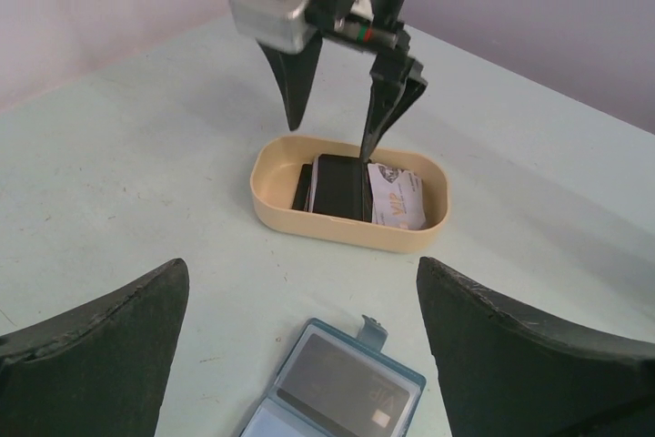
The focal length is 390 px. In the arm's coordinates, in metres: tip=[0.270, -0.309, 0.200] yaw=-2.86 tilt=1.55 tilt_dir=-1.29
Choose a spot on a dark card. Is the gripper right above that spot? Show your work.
Dark card: pixel (335, 389)
Spot straight below the gripper: (297, 394)
Offset right in the picture ≈ 0.029 m
Offset up in the picture ≈ 0.002 m
Picture right, in the arm's axes = (cos(yaw), sin(yaw)) = (cos(-2.86), sin(-2.86)) = (-0.961, -0.278)
Picture up, in the arm's axes = (-sin(yaw), cos(yaw)) = (0.278, -0.961)
Move = offset right × picture right + offset up × picture up = 0.029 × (-0.961, -0.278) + 0.002 × (0.278, -0.961) = (-0.027, -0.010) m
Target = tip + move = (0.270, -0.309) + (-0.027, -0.010) = (0.243, -0.319) m
Distance to move = √((-0.027)² + (-0.010)²) = 0.029 m
Lined up (within 0.02 m)? 0.029 ≥ 0.02, so no
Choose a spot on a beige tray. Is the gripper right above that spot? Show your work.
Beige tray: pixel (292, 150)
Spot straight below the gripper: (297, 394)
Offset right in the picture ≈ -0.007 m
Offset up in the picture ≈ 0.243 m
Picture right, in the arm's axes = (cos(yaw), sin(yaw)) = (cos(-2.86), sin(-2.86)) = (-0.961, -0.278)
Picture up, in the arm's axes = (-sin(yaw), cos(yaw)) = (0.278, -0.961)
Move = offset right × picture right + offset up × picture up = -0.007 × (-0.961, -0.278) + 0.243 × (0.278, -0.961) = (0.074, -0.232) m
Target = tip + move = (0.270, -0.309) + (0.074, -0.232) = (0.344, -0.541) m
Distance to move = √(0.074² + (-0.232)²) = 0.244 m
Lined up (within 0.02 m)? 0.244 ≥ 0.02, so no
